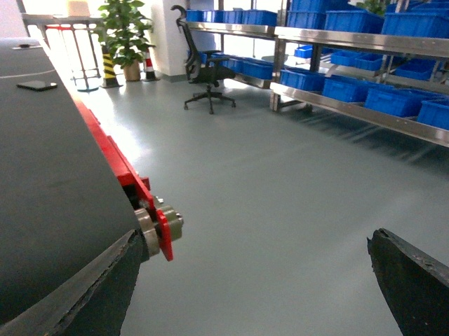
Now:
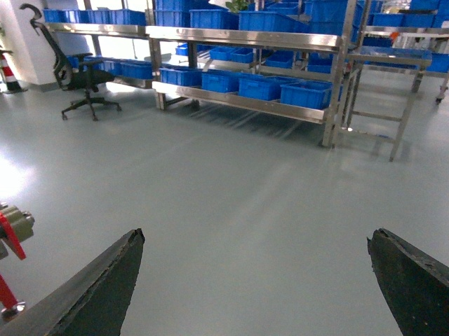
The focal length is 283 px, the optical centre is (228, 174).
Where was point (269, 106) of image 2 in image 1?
[401, 123]
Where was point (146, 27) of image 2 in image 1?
[276, 28]
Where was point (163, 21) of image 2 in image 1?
[294, 22]
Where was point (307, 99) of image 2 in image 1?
out of view
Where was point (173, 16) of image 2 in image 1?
[307, 17]
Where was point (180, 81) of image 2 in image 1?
[300, 85]
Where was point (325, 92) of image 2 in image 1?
out of view
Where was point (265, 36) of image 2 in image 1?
[415, 43]
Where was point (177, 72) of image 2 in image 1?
[299, 75]
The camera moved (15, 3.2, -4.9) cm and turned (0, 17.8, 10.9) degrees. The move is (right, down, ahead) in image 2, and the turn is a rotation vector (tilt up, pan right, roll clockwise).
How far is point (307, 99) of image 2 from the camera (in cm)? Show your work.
Match in image 1: out of view, so can't triangulate
Depth by eye ≈ 228.7 cm
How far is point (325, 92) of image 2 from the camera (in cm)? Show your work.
Match in image 1: out of view, so can't triangulate
Depth by eye ≈ 227.7 cm
